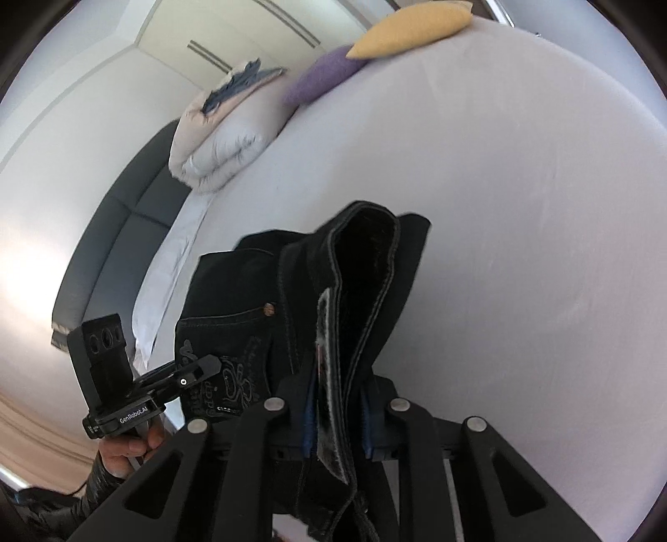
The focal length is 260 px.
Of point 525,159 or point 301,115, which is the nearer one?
point 525,159

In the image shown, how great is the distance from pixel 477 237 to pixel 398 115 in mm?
298

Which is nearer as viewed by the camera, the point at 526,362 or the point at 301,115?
the point at 526,362

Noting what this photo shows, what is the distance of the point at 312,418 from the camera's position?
0.08 meters

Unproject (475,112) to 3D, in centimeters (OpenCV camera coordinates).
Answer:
(17.9, -22.3, 23.0)

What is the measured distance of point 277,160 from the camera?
2.245 ft

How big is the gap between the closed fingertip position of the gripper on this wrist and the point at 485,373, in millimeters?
96

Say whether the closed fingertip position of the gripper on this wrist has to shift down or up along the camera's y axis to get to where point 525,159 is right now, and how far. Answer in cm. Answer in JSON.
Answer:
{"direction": "up", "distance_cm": 15.5}

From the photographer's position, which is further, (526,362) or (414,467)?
(526,362)

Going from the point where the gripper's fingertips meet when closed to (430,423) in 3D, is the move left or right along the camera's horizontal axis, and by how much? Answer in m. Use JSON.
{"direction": "right", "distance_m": 0.029}

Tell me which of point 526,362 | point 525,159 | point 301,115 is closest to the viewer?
point 526,362

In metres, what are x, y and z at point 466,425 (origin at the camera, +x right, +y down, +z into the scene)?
(0.043, 0.043, 0.066)

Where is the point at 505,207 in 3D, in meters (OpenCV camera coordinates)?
(0.139, -0.066, 0.168)

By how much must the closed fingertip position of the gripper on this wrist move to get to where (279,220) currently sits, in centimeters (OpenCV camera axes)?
(-9.9, -16.3, 32.4)

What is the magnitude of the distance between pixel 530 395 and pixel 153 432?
0.29 meters

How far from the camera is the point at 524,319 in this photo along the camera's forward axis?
13.1 cm

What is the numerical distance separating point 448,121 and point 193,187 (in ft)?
4.78

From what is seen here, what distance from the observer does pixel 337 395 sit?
0.289ft

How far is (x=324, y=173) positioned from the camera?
1.364 feet

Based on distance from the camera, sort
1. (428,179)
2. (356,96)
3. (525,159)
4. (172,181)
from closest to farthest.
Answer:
(525,159)
(428,179)
(356,96)
(172,181)

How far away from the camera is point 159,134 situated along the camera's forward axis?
1.50 metres

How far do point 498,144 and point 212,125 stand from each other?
112.6cm

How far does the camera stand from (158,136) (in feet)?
4.92

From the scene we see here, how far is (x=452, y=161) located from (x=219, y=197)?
113.3 centimetres

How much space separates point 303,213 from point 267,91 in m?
1.01

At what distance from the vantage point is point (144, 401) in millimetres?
161

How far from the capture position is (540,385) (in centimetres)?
10.5
